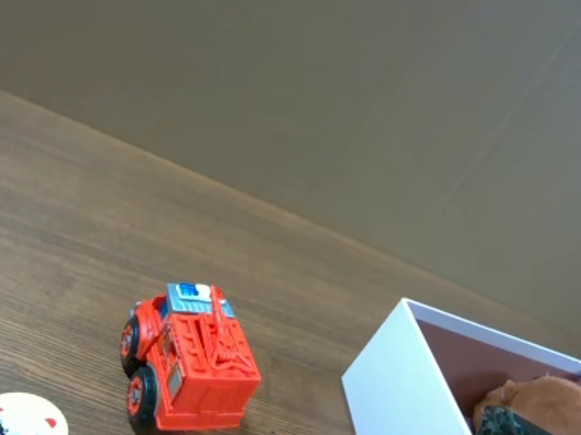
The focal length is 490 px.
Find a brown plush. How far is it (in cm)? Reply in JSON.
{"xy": [551, 400], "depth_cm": 35.6}
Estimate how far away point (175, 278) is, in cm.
42.5
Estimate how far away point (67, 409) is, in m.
0.28
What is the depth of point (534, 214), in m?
0.62
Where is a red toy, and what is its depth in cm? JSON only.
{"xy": [187, 355], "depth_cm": 25.9}
